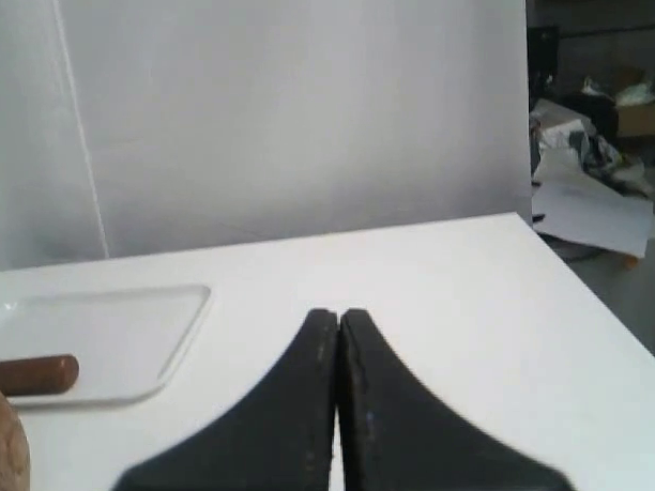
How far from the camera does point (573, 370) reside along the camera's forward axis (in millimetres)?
421

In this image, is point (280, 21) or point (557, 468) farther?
point (280, 21)

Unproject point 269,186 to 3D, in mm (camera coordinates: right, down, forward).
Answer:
(-89, -90, 803)

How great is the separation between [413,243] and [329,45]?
0.30 m

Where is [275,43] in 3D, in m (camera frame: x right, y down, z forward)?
(-0.072, -0.280, 0.725)

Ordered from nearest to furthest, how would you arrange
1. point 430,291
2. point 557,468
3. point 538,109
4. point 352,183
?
point 557,468, point 430,291, point 352,183, point 538,109

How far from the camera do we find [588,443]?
35.5 centimetres

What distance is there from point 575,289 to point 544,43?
3299 millimetres

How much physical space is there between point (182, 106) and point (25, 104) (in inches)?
8.47

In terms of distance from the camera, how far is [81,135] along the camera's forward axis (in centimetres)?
77.1

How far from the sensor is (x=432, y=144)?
2.546 feet

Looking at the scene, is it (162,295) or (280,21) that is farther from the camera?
(280,21)

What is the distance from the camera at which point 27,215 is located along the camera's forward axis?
2.664ft

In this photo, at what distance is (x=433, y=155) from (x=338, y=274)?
0.28 meters

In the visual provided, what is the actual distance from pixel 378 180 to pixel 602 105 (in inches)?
110.44

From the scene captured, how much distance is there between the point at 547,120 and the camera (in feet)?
9.42

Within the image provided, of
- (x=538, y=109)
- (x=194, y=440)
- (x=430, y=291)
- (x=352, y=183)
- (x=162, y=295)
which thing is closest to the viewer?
(x=194, y=440)

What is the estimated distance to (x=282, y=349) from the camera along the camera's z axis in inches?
19.51

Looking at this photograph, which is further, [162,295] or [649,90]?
[649,90]

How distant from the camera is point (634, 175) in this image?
269.8 centimetres

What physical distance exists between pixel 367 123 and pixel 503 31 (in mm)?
219

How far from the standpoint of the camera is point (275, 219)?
823mm

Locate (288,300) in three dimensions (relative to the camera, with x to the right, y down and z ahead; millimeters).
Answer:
(-43, 59, 577)
